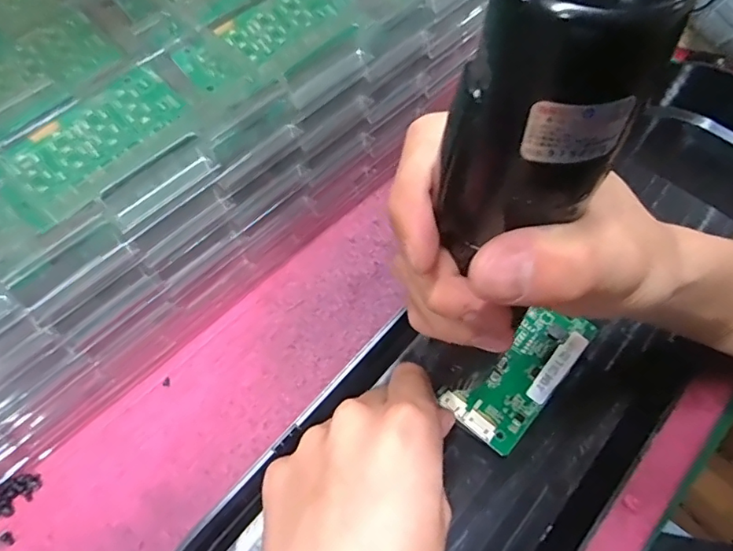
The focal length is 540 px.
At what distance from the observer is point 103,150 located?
26.5 centimetres

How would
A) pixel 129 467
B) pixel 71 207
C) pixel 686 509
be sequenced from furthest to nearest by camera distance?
1. pixel 686 509
2. pixel 129 467
3. pixel 71 207

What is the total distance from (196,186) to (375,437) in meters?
0.141

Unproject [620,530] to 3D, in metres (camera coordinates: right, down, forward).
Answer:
(0.130, 0.131, 0.276)

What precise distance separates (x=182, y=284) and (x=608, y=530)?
0.257m

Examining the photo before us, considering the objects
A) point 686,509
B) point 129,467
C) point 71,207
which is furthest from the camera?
point 686,509

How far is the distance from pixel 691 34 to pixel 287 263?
1.211 metres

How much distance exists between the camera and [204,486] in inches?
11.14

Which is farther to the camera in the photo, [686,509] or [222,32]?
[686,509]

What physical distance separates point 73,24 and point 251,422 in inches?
9.63

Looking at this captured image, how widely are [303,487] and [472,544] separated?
0.371 feet

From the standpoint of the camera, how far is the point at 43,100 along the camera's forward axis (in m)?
0.278

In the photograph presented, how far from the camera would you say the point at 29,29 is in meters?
0.303

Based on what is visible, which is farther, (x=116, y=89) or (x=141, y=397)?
(x=141, y=397)

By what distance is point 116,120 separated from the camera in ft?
0.888

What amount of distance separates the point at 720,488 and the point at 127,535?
824 mm

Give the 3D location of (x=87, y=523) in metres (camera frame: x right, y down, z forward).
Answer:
(-0.141, 0.126, 0.274)

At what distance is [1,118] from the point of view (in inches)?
10.77

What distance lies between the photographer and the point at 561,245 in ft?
0.451

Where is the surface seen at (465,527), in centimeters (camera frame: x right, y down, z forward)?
(5.0, 12.7, 27.2)

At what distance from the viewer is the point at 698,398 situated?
11.78 inches

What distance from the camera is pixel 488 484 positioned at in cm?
28.3
